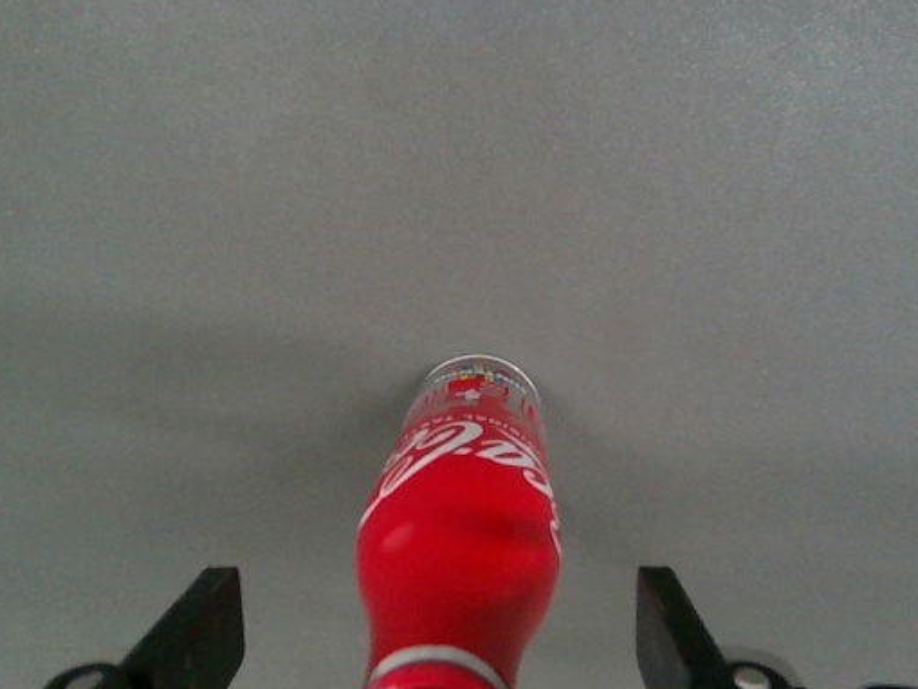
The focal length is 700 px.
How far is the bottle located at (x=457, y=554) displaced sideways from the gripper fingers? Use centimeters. right 0.6
